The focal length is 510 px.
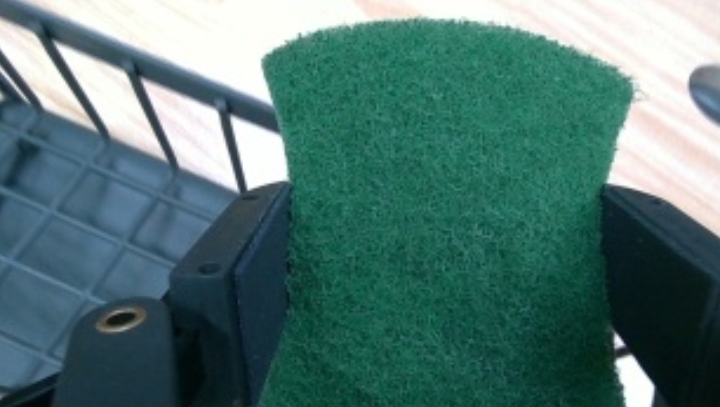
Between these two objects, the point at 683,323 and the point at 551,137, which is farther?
the point at 551,137

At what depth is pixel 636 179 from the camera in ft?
0.848

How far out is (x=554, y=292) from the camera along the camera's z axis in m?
0.086

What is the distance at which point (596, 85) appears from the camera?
9.5 centimetres

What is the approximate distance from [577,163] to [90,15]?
0.268 metres

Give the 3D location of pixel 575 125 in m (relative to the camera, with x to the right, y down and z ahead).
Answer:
(0.041, -0.015, 0.093)

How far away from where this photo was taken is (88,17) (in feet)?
0.887

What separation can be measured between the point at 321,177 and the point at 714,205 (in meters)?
0.254

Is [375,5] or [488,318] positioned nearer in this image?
[488,318]

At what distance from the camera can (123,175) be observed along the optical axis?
19.9 centimetres

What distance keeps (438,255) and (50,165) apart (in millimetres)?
170

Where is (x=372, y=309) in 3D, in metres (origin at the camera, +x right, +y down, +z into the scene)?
(0.002, 0.018, 0.088)

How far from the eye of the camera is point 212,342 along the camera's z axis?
0.232 feet

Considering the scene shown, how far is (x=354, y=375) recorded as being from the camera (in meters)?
0.086

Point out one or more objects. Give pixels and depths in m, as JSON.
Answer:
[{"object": "grid floor", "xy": [55, 227], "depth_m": 0.190}]

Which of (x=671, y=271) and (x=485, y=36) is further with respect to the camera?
(x=485, y=36)

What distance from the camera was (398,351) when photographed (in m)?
0.086
